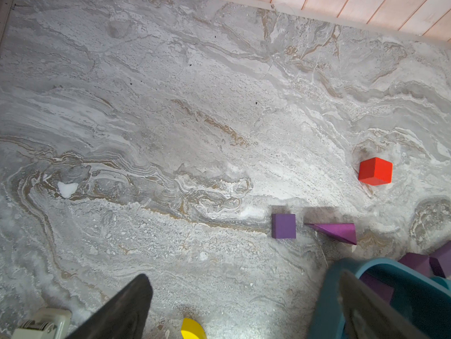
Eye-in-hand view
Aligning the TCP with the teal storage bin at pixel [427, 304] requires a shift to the right.
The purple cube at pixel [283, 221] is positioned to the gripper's right.
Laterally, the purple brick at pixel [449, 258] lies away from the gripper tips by thirty-one centimetres right.
